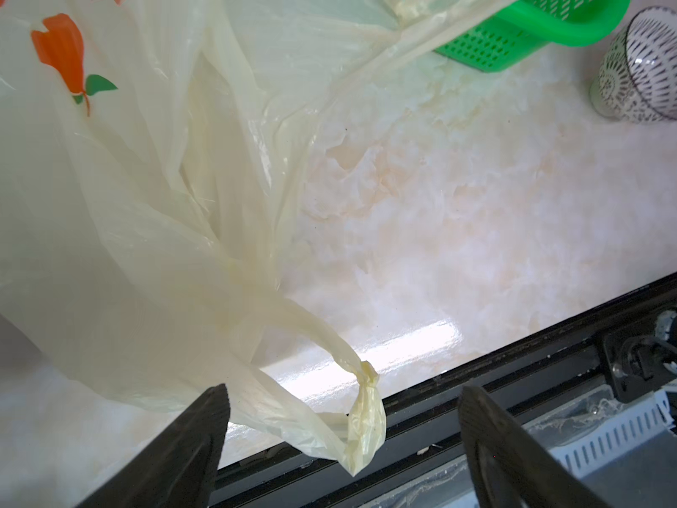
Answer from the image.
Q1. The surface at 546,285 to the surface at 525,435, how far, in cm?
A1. About 30 cm

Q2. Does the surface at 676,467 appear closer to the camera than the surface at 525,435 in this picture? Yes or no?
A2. No

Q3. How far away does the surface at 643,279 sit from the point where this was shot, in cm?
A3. About 34 cm

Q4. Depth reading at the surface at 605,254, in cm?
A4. About 33 cm

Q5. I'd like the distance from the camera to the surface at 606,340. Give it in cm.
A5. About 31 cm

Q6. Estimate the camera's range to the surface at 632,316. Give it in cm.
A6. About 33 cm

